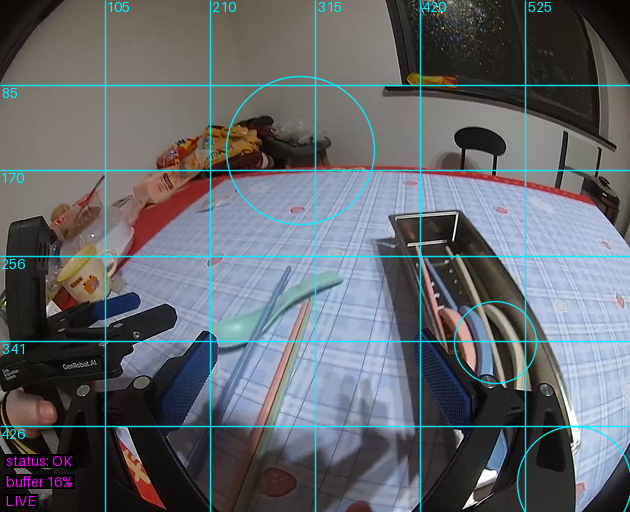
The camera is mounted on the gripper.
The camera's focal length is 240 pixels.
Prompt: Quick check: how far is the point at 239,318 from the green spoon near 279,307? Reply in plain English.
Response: Around 0.042 metres, point to point.

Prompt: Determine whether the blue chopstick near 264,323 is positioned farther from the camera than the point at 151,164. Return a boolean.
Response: False

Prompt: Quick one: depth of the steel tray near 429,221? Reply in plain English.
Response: The depth is 0.264 metres.

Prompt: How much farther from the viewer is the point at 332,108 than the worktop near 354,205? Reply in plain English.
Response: 0.683 metres more distance.

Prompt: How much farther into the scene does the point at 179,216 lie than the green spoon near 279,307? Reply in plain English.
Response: The point at 179,216 is 0.286 metres farther back.

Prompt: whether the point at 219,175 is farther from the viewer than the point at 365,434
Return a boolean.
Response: True

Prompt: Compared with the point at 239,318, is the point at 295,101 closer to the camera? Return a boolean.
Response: False

